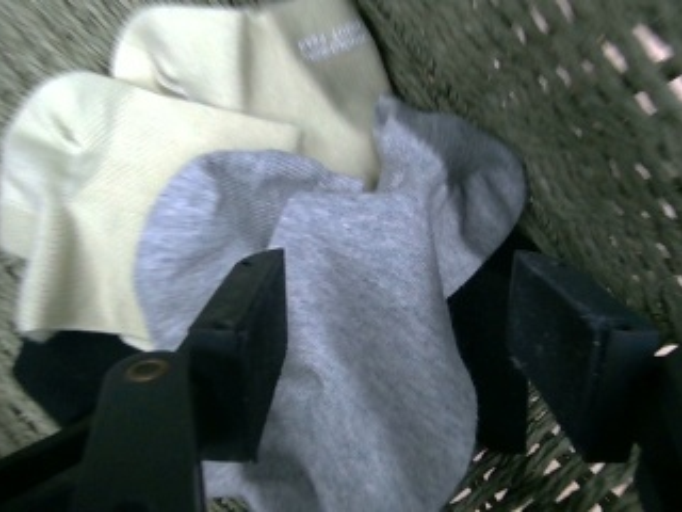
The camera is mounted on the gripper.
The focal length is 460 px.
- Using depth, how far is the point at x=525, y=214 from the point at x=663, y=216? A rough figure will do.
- I'd say 7cm.
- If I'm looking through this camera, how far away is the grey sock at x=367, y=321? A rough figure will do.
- It's about 12cm away.
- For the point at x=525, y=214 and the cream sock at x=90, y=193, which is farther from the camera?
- Farther: the point at x=525, y=214
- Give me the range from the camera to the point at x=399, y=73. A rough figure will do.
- Close to 17cm.
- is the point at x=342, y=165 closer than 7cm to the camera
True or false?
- False.
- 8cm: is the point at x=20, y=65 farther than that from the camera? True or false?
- True.
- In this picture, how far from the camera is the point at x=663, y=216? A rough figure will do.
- Estimated at 11cm.
